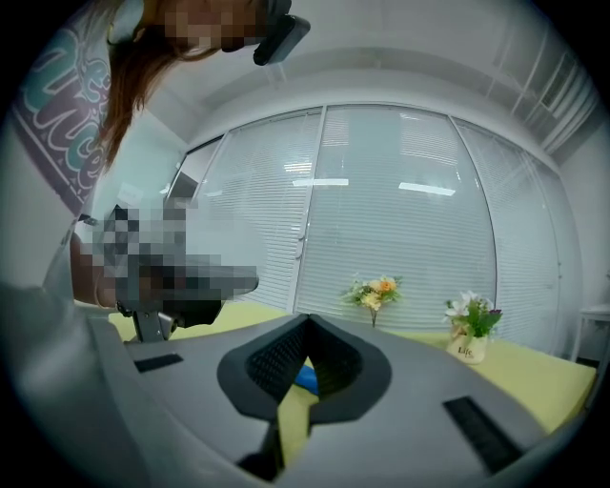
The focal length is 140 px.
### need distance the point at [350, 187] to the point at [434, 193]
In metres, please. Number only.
0.460

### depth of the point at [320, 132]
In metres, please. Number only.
0.885

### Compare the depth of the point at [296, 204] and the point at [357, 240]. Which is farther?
point at [296, 204]

